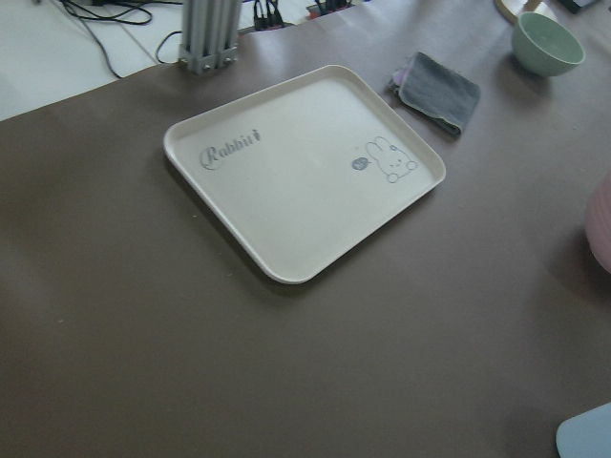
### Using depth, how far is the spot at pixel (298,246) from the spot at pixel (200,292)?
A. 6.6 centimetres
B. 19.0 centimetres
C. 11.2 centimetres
C.

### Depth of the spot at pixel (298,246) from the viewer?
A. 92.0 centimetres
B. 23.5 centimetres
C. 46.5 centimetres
C.

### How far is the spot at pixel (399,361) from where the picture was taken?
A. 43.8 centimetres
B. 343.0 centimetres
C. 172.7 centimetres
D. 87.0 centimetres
A.

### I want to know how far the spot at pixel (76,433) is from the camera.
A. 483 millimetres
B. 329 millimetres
B.

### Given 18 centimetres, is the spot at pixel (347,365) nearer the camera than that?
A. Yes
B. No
B.

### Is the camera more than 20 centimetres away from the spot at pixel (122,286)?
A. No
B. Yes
B.

